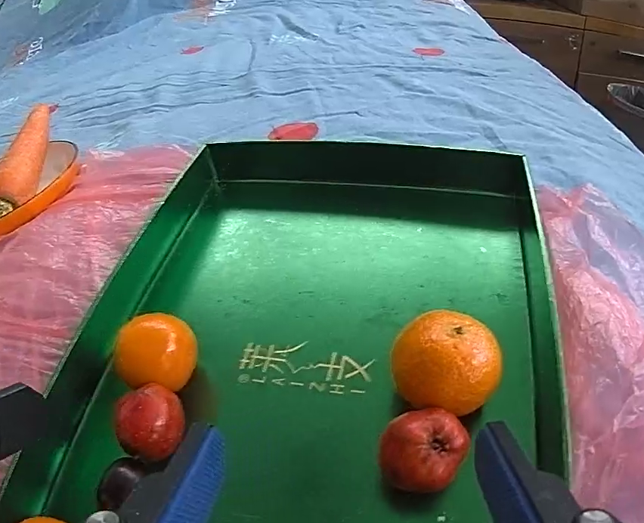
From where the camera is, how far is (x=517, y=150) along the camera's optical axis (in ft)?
1.09

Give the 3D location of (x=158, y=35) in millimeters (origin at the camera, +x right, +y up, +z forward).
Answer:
(-325, 453, 807)

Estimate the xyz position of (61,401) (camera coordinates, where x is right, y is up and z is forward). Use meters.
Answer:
(-0.124, -0.062, 0.187)

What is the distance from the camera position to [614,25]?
1.18 m

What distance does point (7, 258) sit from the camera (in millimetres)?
277

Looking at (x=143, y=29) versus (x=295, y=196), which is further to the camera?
(x=143, y=29)

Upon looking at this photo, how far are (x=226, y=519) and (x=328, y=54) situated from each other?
56.2 cm

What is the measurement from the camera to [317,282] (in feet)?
0.82

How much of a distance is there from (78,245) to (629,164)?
0.44m

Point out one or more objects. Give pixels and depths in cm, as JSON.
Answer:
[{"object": "green tray", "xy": [545, 285], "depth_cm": 19.8}]

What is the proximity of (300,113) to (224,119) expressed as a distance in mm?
75

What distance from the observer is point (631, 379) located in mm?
149

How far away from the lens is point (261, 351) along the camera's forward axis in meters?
0.22

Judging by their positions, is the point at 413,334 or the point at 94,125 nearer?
the point at 413,334

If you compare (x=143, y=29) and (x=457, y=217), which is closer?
(x=457, y=217)

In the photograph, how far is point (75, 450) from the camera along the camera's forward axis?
0.18 meters

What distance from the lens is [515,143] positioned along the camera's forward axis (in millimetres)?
340

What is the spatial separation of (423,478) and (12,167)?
406 mm
